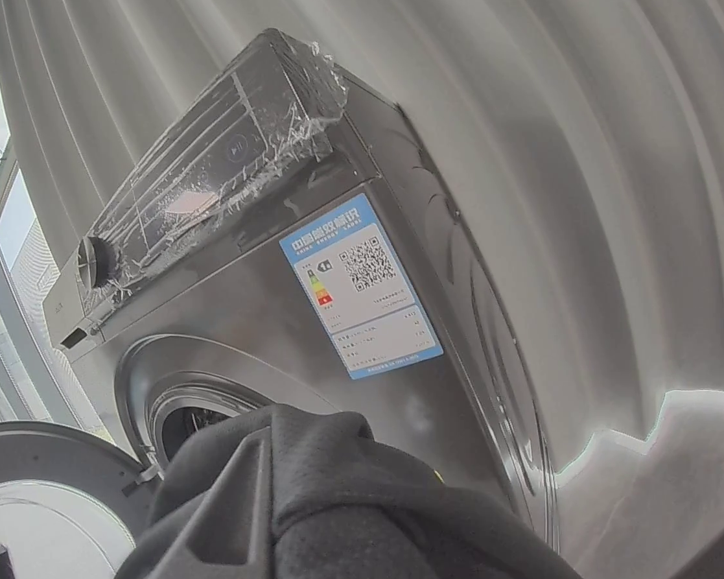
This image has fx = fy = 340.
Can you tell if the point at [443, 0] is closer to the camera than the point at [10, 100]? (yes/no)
Yes.
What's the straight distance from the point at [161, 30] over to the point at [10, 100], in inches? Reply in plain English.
The point at [10, 100] lies at a distance from the point at [161, 30] of about 35.4 inches.
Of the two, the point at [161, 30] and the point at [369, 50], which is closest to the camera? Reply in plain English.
Weighing the point at [161, 30] against the point at [369, 50] for camera distance, the nearer is the point at [369, 50].
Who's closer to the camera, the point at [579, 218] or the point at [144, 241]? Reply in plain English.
In this photo, of the point at [579, 218] and the point at [144, 241], the one closer to the camera is the point at [144, 241].
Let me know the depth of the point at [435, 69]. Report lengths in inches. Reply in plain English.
Relative to the camera, the point at [435, 69] sits at a depth of 21.4 inches.
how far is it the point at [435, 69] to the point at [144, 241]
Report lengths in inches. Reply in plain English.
Between the point at [435, 69] and the point at [144, 241], the distance is 22.3 inches.
